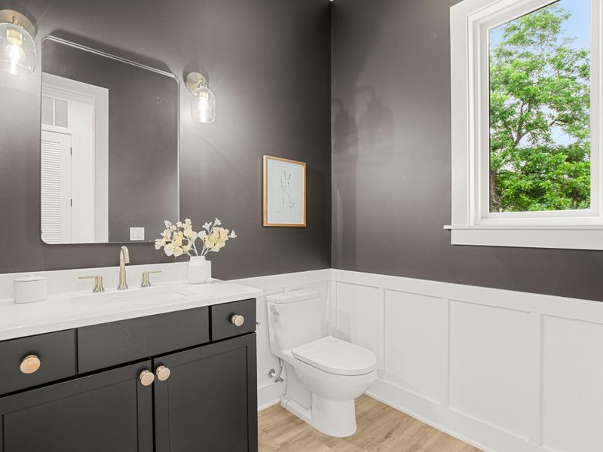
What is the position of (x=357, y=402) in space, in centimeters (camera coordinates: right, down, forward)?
(37, 117, 231)

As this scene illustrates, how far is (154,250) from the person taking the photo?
177 cm

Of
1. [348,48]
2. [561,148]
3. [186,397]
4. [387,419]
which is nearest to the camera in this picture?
[186,397]

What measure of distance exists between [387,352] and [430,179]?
1139 mm

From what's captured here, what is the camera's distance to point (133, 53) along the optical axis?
1726 millimetres

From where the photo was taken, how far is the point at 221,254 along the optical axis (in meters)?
2.02

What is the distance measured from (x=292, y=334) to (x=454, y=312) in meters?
0.95

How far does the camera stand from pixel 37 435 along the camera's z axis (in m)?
1.01

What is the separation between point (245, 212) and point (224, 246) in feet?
0.82

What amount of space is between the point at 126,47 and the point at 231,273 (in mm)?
1297

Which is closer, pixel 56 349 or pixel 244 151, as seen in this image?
pixel 56 349

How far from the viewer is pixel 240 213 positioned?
2.11m

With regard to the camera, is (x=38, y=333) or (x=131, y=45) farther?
(x=131, y=45)

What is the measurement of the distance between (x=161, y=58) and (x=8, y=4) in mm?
620

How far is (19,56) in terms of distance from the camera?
129cm

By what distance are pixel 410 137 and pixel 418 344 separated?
4.16 feet

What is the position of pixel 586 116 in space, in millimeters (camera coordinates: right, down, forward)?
(1301, -502, 1618)

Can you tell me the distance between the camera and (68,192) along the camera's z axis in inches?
59.6

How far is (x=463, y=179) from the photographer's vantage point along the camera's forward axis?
1.91 m

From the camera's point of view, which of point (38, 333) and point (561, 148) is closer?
point (38, 333)

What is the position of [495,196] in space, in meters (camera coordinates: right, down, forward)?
(1.06, -0.16, 1.92)

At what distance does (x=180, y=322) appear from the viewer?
4.28ft

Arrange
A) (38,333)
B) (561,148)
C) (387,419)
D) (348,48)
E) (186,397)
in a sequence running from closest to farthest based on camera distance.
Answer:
(38,333)
(186,397)
(561,148)
(387,419)
(348,48)
